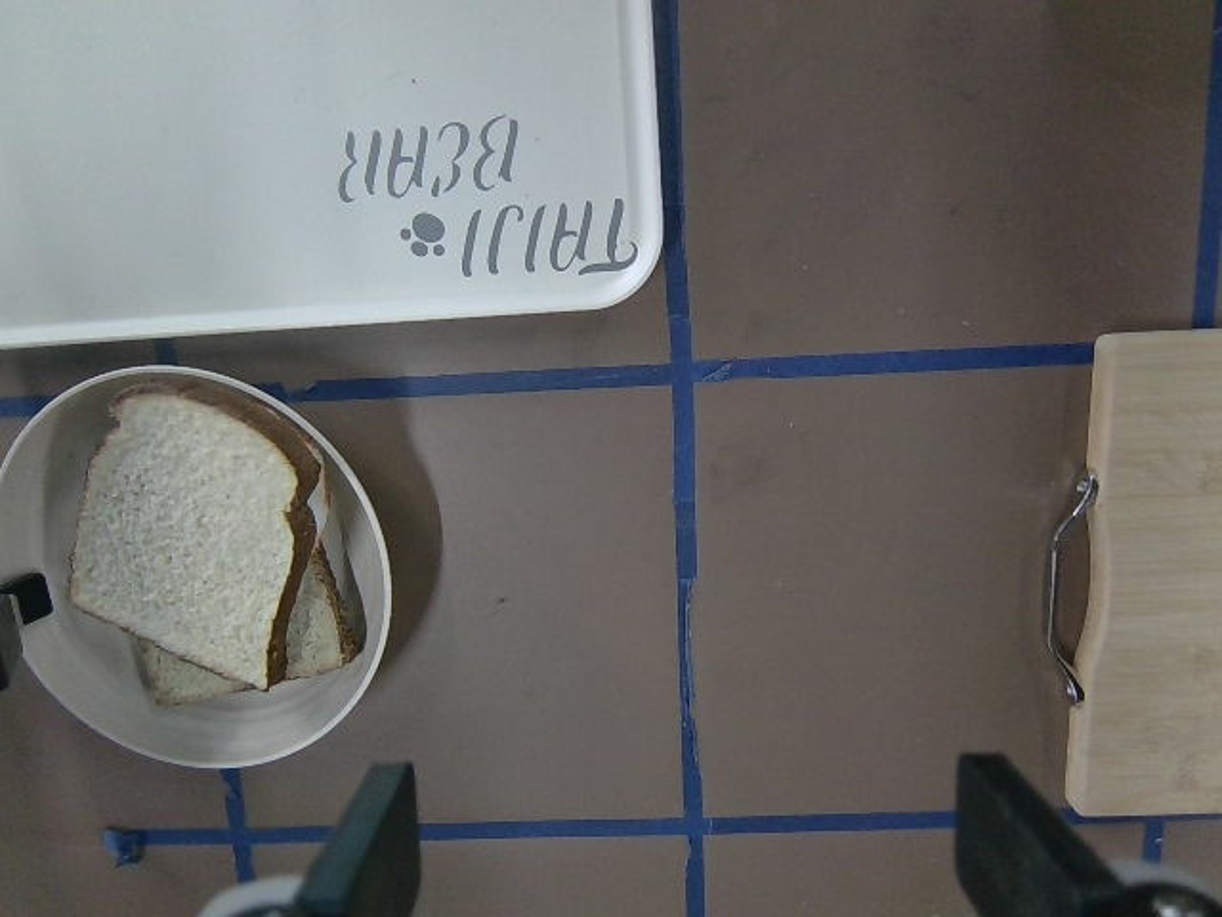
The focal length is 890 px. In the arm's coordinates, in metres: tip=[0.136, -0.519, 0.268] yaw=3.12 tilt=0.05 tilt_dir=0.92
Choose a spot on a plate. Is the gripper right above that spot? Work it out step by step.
Plate: pixel (83, 658)
Where the gripper would land: (662, 498)
Offset right in the image ≈ -0.290 m
Offset up in the image ≈ -0.074 m
Image right, in the arm's axes = (cos(yaw), sin(yaw)) = (cos(3.12), sin(3.12)) = (-1.000, 0.022)
Image up, in the arm's axes = (-sin(yaw), cos(yaw)) = (-0.022, -1.000)
Move = offset right × image right + offset up × image up = -0.290 × (-1.000, 0.022) + (-0.074) × (-0.022, -1.000) = (0.292, 0.068) m
New position = tip + move = (0.136, -0.519) + (0.292, 0.068) = (0.428, -0.451) m
Distance to move = √(0.292² + 0.068²) = 0.300 m
Lined up (within 0.02 m)? 0.300 ≥ 0.02, so no
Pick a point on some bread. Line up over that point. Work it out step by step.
Bread: pixel (197, 533)
Where the gripper would land: (662, 498)
Offset right in the image ≈ -0.210 m
Offset up in the image ≈ -0.006 m
Image right, in the arm's axes = (cos(yaw), sin(yaw)) = (cos(3.12), sin(3.12)) = (-1.000, 0.022)
Image up, in the arm's axes = (-sin(yaw), cos(yaw)) = (-0.022, -1.000)
Move = offset right × image right + offset up × image up = -0.210 × (-1.000, 0.022) + (-0.006) × (-0.022, -1.000) = (0.210, 0.001) m
New position = tip + move = (0.136, -0.519) + (0.210, 0.001) = (0.346, -0.518) m
Distance to move = √(0.210² + 0.001²) = 0.210 m
Lined up before moving (within 0.02 m)? 0.210 ≥ 0.02, so no
